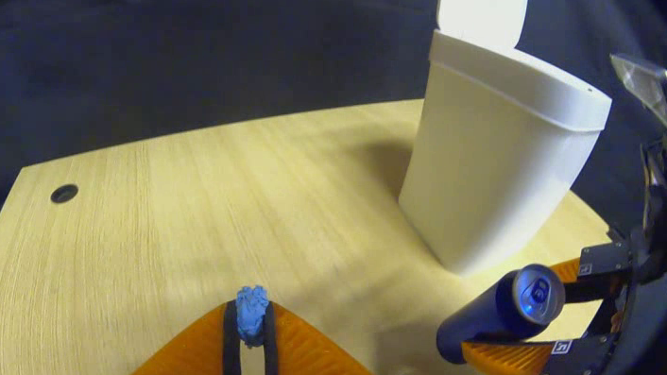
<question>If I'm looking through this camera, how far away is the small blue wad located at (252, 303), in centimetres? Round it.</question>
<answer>roughly 12 centimetres</answer>
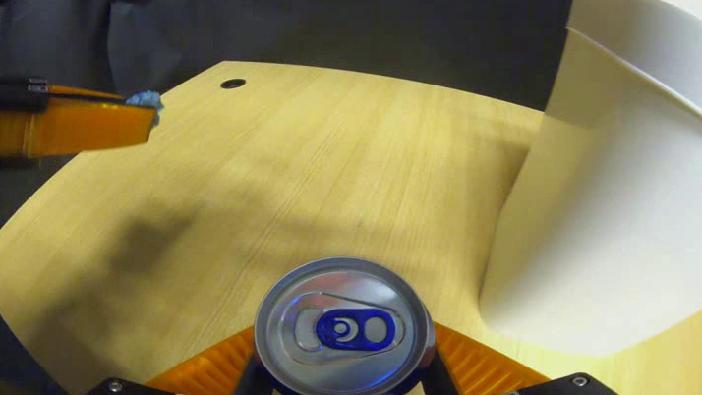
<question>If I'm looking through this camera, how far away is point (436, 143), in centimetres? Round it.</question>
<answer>roughly 43 centimetres</answer>
